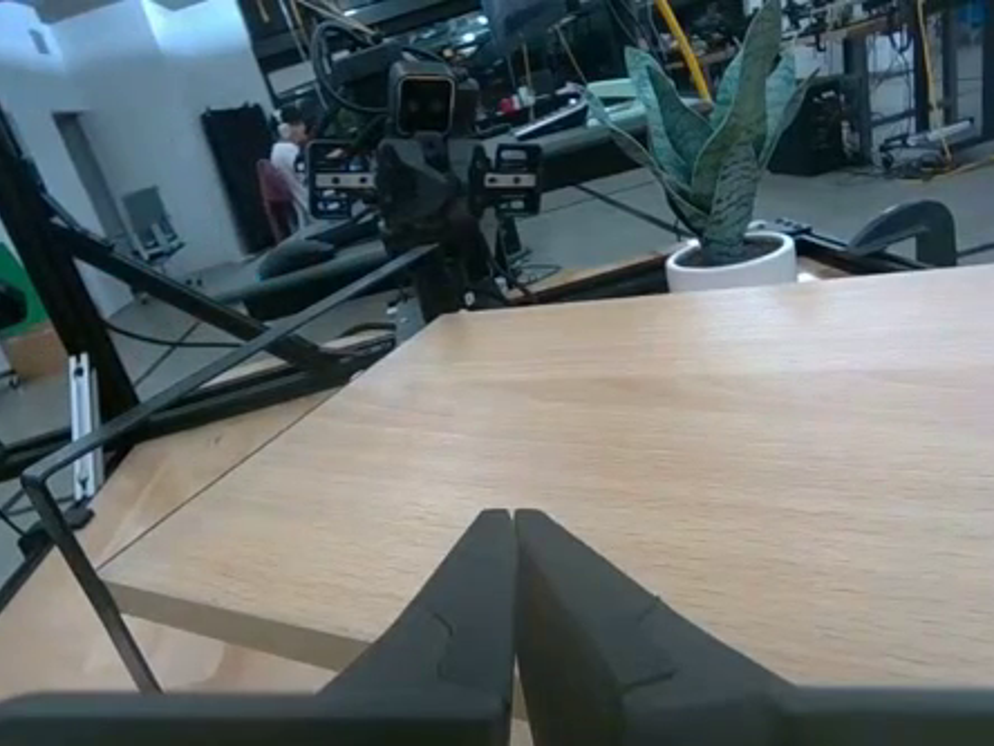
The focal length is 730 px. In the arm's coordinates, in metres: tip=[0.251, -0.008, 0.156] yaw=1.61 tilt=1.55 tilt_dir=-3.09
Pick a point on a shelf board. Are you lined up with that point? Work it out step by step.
Shelf board: pixel (816, 426)
Going straight down, the gripper lands at: (567, 683)
Offset right in the picture ≈ 0.069 m
Offset up in the picture ≈ 0.062 m
Picture right, in the arm's axes = (cos(yaw), sin(yaw)) = (cos(1.61), sin(1.61)) = (-0.039, 0.999)
Picture up, in the arm's axes = (-sin(yaw), cos(yaw)) = (-0.999, -0.039)
Move = offset right * picture right + offset up * picture up = 0.069 * (-0.039, 0.999) + 0.062 * (-0.999, -0.039) = (-0.065, 0.067) m
Goal = tip + move = (0.251, -0.008) + (-0.065, 0.067) = (0.186, 0.059) m
Length of the move = sqrt((-0.065)^2 + 0.067^2) = 0.093 m
Lined up (within 0.02 m)? 0.093 >= 0.02, so no
